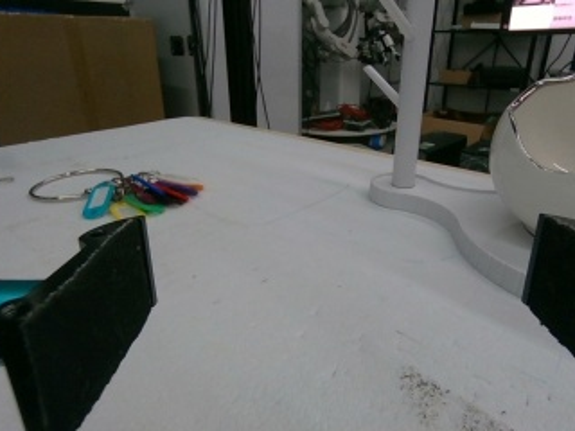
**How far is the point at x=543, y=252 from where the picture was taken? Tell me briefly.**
The point at x=543, y=252 lies at roughly 8.5 centimeters from the camera.

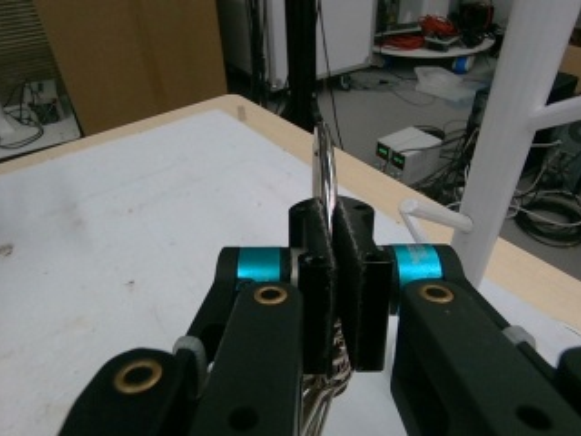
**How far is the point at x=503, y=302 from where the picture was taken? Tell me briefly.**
The point at x=503, y=302 lies at roughly 31.5 centimeters from the camera.

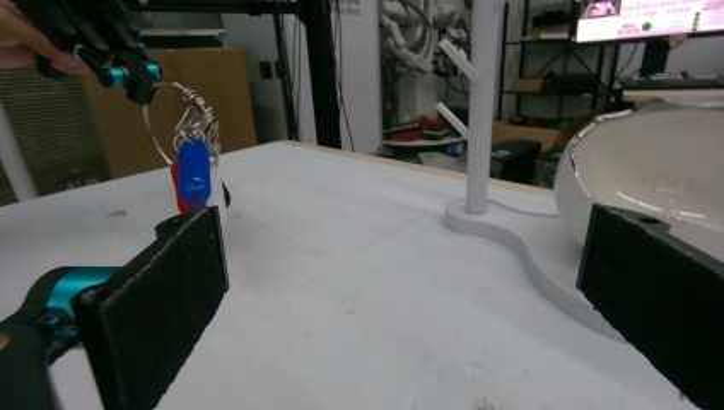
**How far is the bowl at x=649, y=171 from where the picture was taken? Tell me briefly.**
The bowl at x=649, y=171 lies at roughly 27.5 centimeters from the camera.

